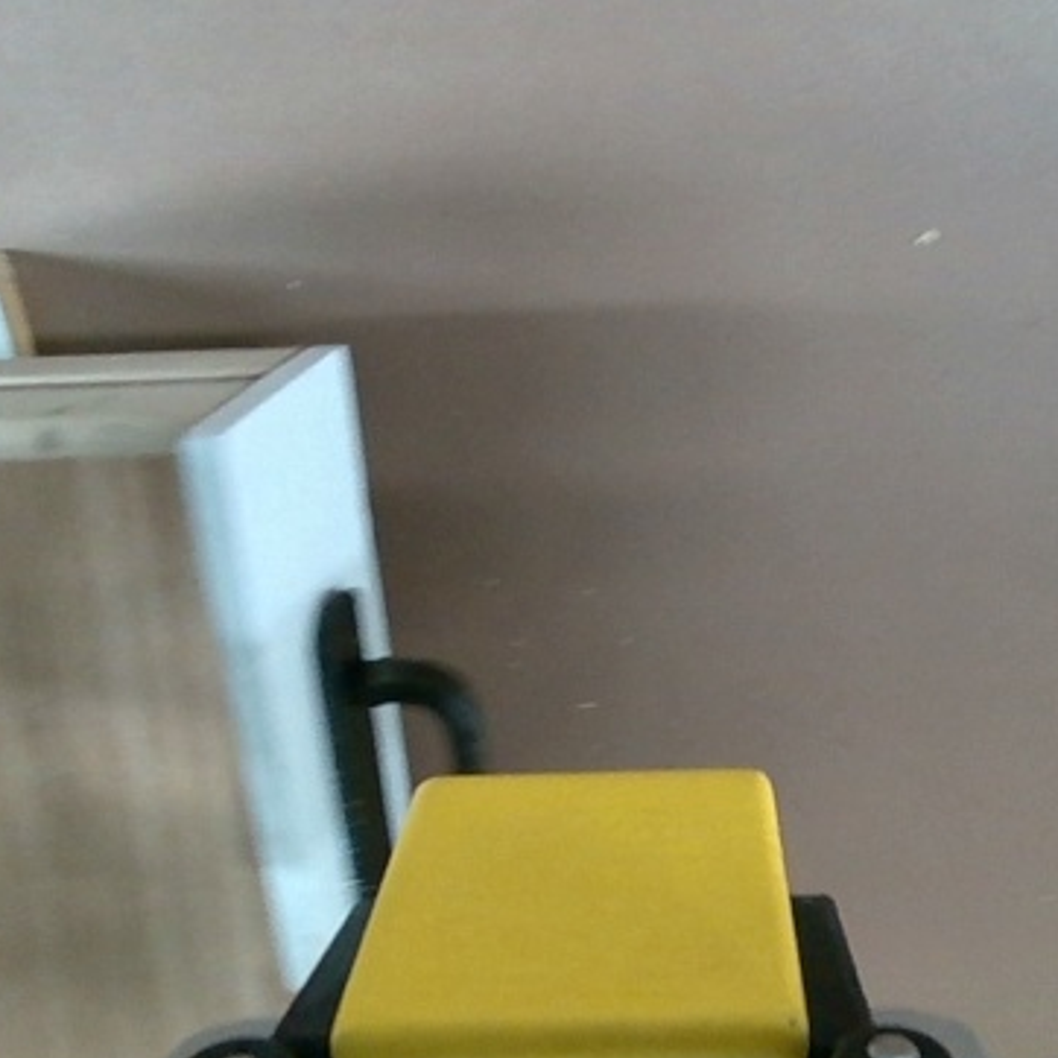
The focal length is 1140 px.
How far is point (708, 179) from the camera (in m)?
0.38
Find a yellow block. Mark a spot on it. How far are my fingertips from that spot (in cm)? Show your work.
Where the fingertips would meet: pixel (593, 948), depth ≈ 16.4 cm
Yellow block: pixel (574, 1030), depth ≈ 11.1 cm
Ahead = object depth - fingertip depth = 11.1 - 16.4 = -5.3 cm
Right of the fingertips ≈ 0.2 cm
Down from the fingertips ≈ -1.1 cm
Distance = √(ahead² + right² + down²) = √((-5.3)² + 0.2² + (-1.1)²) = 5.4 cm
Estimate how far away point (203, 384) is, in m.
0.27
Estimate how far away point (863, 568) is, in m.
0.42
